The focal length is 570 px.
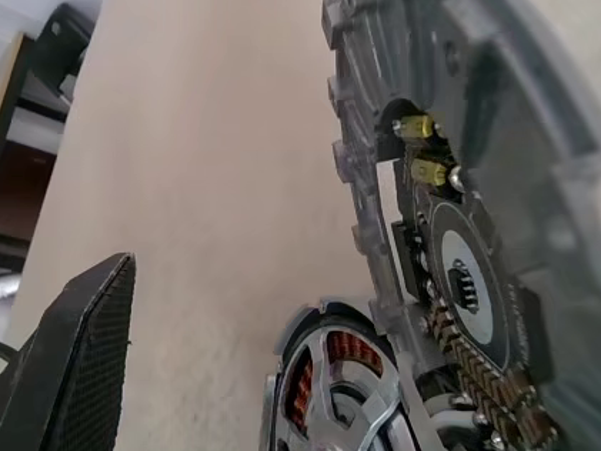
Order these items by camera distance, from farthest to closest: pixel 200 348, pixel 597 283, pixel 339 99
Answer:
pixel 200 348 > pixel 339 99 > pixel 597 283

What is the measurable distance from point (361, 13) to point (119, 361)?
0.221ft

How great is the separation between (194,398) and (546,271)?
0.229m

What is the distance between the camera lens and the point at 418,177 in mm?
88

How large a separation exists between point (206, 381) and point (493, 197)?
0.715ft

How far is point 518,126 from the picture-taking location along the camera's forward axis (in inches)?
2.16

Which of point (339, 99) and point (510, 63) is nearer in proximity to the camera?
point (510, 63)

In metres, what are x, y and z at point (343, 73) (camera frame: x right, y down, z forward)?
(0.008, -0.030, 0.109)

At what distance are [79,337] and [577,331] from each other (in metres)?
0.058

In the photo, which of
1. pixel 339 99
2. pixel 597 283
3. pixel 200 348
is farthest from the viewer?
pixel 200 348

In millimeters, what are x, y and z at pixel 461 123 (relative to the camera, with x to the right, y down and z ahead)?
(18, -11, 64)

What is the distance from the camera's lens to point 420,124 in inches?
3.29

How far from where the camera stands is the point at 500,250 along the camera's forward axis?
0.211 feet

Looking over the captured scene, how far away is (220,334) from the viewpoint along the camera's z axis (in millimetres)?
259

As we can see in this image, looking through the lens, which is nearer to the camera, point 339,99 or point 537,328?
point 537,328

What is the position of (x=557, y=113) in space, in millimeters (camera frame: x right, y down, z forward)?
(23, -10, 53)

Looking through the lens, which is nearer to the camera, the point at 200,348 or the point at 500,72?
the point at 500,72

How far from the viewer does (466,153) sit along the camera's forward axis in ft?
0.213

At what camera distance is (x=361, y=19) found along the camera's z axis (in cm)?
9.0

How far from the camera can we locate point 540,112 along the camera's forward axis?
0.172 ft

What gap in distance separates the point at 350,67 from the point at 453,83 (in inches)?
1.64

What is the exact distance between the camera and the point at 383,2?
3.14 inches
